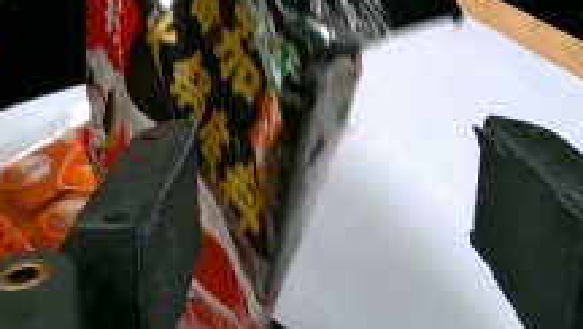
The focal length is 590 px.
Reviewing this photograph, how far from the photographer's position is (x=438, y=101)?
0.484 meters

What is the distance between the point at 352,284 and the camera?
1.173 feet

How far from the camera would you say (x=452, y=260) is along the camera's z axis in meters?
0.364

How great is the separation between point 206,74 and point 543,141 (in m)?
0.088

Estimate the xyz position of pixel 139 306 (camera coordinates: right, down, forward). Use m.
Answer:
(-0.018, 0.017, 0.072)

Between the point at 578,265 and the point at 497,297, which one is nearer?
the point at 578,265

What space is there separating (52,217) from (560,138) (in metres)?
0.355

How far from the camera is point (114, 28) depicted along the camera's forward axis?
0.193 m

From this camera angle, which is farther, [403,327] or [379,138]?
[379,138]

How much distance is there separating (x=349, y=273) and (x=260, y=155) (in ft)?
0.789

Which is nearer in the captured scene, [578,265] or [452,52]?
[578,265]

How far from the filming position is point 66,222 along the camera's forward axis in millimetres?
381

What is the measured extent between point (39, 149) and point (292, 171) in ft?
1.186

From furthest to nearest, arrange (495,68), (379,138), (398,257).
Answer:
(495,68), (379,138), (398,257)

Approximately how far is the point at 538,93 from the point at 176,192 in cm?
45.9

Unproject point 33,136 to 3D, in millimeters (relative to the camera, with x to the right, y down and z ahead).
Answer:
(-210, -24, 475)

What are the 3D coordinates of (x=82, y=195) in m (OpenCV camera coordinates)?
(-0.141, 0.020, 0.399)

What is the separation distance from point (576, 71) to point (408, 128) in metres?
0.176

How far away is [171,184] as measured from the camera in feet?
0.268

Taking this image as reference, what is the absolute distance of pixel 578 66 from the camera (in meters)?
0.520

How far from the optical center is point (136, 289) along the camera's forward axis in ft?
0.233

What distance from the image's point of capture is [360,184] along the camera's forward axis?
1.372ft

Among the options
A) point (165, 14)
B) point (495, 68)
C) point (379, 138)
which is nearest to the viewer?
point (165, 14)
